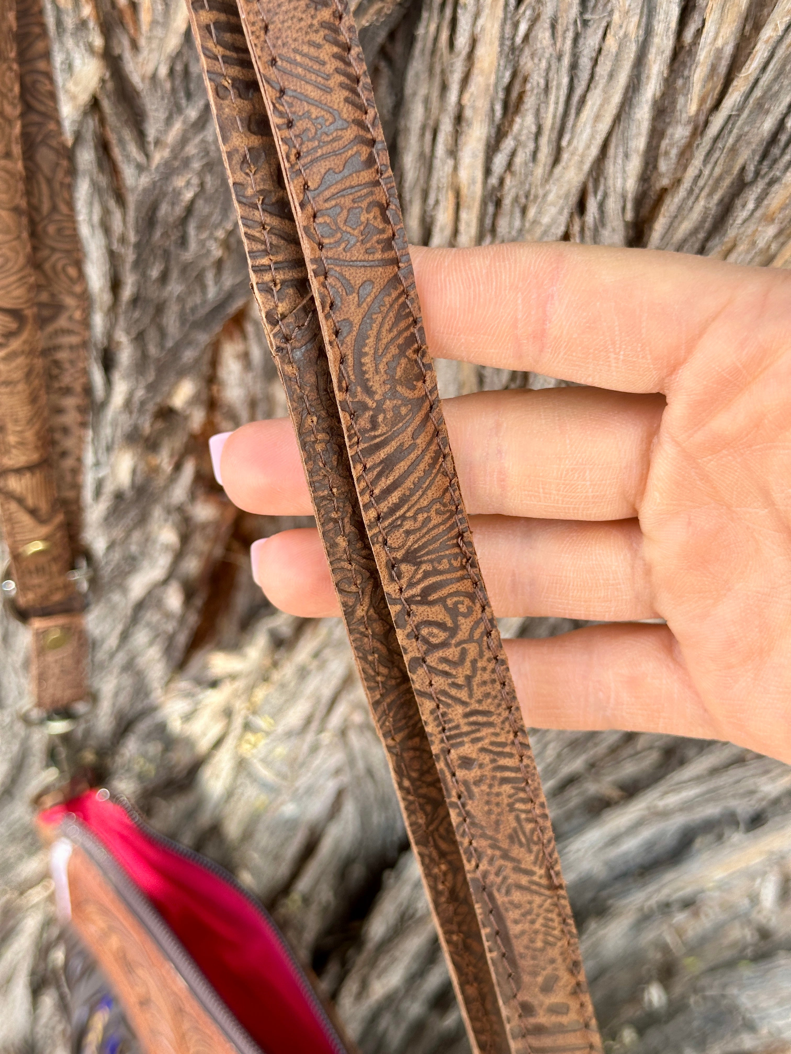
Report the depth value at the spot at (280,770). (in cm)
28.7 cm

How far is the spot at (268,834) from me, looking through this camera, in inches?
11.2 in

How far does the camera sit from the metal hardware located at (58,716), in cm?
24.5 cm

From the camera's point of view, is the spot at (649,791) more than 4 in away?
yep

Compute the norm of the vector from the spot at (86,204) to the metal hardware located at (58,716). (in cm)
13.3 cm

